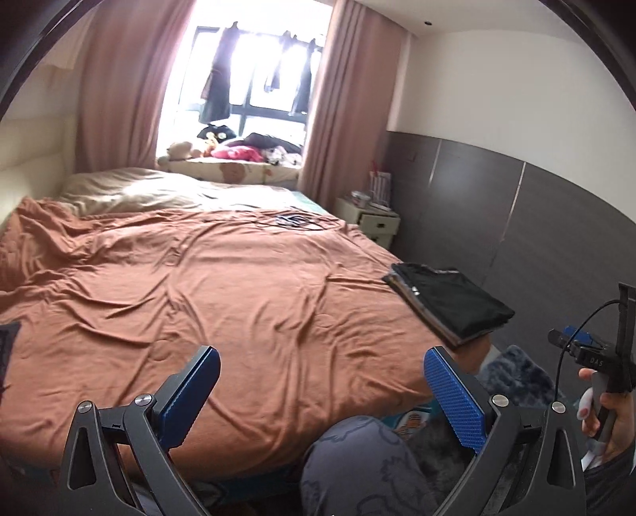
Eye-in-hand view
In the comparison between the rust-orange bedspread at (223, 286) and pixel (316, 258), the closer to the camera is the rust-orange bedspread at (223, 286).
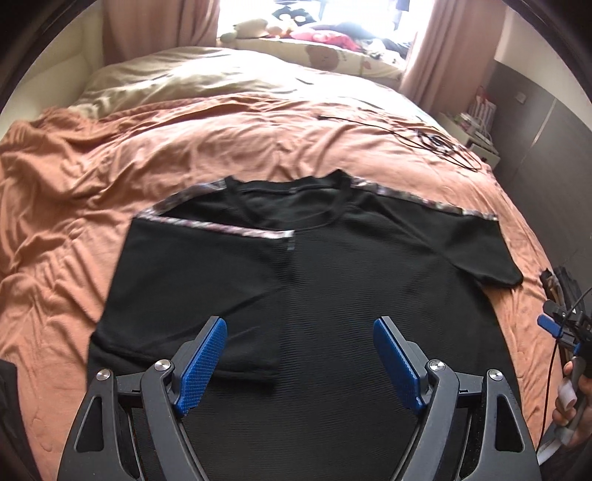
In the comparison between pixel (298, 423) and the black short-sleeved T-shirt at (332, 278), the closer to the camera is pixel (298, 423).
